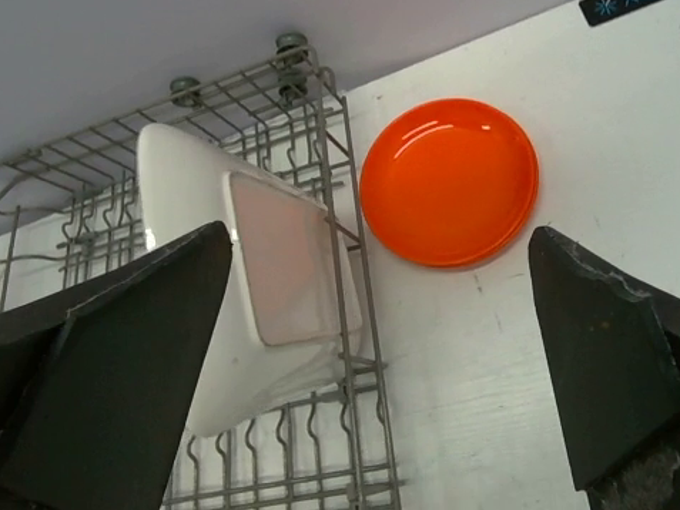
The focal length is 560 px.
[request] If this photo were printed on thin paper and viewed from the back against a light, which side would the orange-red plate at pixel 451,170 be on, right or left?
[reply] Left.
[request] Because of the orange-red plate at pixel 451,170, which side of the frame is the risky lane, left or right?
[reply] Right.
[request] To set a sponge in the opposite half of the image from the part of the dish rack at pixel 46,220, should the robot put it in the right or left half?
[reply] Right.
